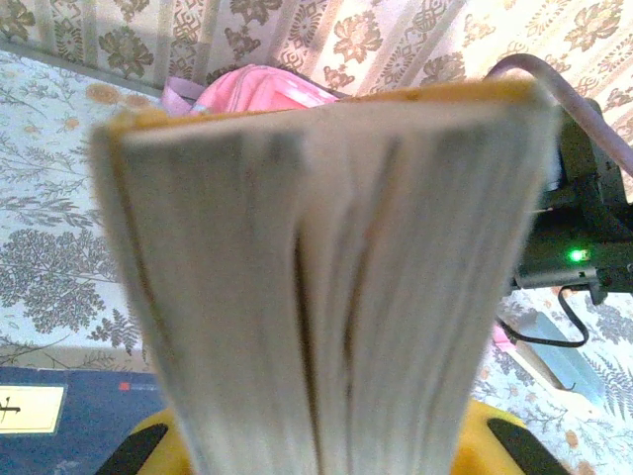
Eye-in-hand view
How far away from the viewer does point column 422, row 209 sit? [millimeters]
Maybe 51 mm.
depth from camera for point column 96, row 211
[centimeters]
Its depth is about 40.2 cm.
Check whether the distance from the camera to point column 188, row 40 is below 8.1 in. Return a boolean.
false
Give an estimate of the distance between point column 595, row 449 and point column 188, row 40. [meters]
0.756 m
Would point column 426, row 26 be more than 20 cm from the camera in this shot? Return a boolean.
true
